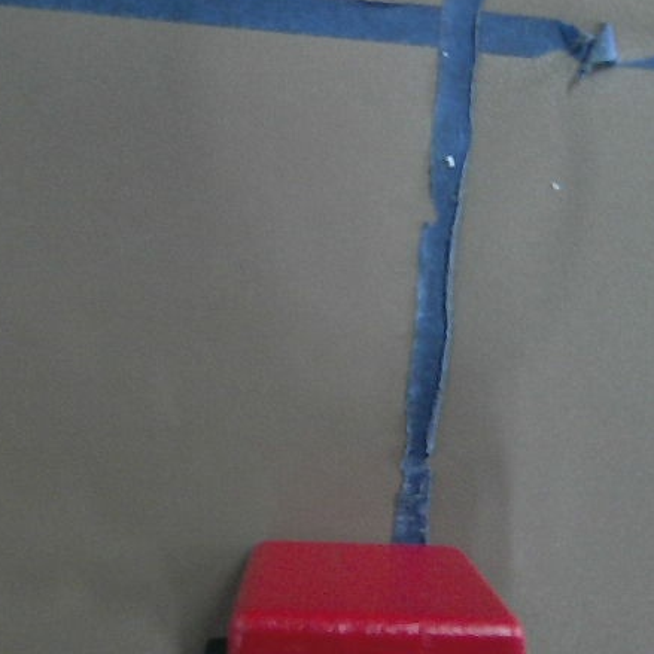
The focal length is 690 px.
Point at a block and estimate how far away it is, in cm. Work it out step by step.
Pixel: (313, 598)
Endpoints: (239, 598), (498, 598)
Span in pixels = 498 - 239 = 259 px
Real span ≈ 5.1 cm
Distance from the camera = focal length × real span / span in pixels = 690 × 5.1 / 259 = 13.6 cm
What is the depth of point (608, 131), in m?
0.169
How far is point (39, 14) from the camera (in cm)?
16.8
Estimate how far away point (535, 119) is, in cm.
16.9
